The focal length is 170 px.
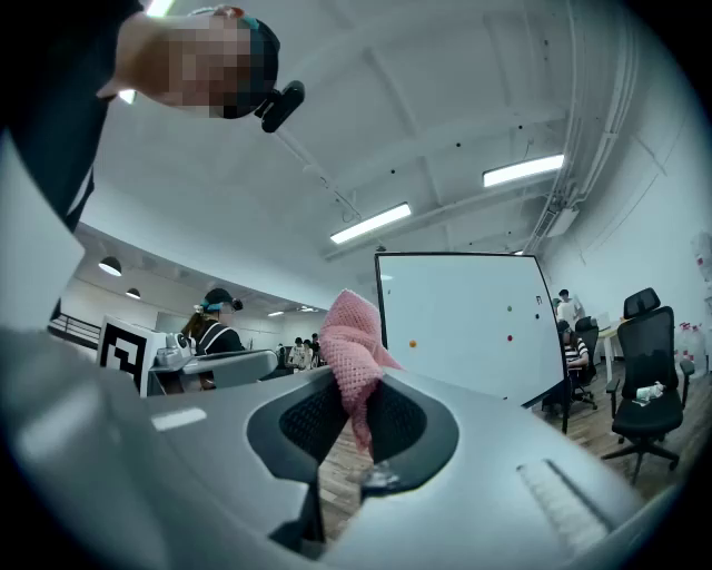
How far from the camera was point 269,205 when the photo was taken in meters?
2.683

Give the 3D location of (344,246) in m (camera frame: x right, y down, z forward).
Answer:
(-0.302, -0.752, 3.670)

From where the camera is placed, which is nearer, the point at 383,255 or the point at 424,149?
the point at 383,255

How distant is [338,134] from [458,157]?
1739 millimetres

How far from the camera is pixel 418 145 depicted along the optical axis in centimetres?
184.4

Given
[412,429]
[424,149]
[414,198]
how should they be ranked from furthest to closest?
[414,198] → [424,149] → [412,429]

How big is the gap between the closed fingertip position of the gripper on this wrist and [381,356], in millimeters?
22

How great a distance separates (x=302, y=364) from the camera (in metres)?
3.664

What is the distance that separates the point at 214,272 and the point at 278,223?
4.968ft

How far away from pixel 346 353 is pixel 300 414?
0.041 meters

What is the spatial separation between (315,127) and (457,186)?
2.349m

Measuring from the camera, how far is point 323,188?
2.488m

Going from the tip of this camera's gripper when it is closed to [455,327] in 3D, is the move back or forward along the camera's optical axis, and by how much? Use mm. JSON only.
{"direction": "forward", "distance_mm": 597}

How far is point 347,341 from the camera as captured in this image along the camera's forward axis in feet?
0.330

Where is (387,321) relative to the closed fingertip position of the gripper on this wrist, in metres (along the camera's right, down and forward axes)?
(0.137, 0.124, 0.610)

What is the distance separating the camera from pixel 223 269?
225.7 centimetres

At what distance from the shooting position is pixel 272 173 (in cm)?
212.9

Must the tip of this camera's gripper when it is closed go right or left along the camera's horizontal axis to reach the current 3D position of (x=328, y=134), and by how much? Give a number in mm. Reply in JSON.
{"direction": "left", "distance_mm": 369}

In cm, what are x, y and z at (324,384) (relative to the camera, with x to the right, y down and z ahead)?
(-1.8, 5.4, 7.9)

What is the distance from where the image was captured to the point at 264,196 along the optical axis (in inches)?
98.39

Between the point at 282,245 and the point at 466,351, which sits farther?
the point at 282,245

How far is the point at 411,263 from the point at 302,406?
83.1 cm

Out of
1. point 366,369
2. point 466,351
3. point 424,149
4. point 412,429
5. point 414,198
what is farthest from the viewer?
point 414,198

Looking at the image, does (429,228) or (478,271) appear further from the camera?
(429,228)

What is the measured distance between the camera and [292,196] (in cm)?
257.5

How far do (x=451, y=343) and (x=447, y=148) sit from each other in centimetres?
257.5

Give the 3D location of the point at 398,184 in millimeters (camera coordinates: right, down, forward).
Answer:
(656, -1549, 2456)
